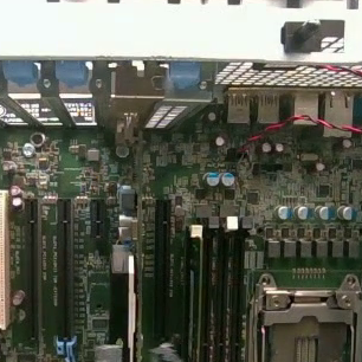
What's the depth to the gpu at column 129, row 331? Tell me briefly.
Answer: Roughly 21.6 centimeters.
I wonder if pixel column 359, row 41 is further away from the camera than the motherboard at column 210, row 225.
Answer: no
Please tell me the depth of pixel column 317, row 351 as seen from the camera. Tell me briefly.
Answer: Roughly 31.2 centimeters from the viewpoint.
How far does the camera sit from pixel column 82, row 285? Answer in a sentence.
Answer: The camera is 29.0 centimeters from pixel column 82, row 285.
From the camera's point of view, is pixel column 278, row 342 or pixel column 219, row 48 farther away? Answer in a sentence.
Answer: It would be pixel column 278, row 342.
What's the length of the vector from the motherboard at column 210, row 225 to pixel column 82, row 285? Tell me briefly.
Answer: Looks like 9.0 centimeters.
